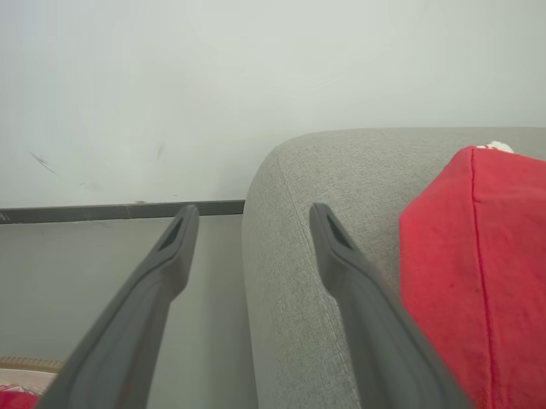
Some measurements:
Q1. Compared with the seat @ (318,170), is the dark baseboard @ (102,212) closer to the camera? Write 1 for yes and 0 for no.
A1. 0

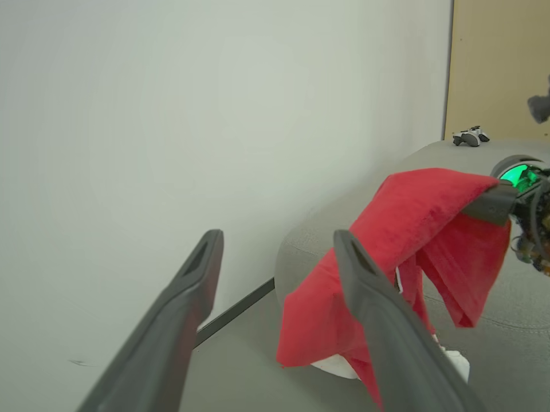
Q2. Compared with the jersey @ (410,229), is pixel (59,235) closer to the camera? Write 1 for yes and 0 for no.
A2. 0

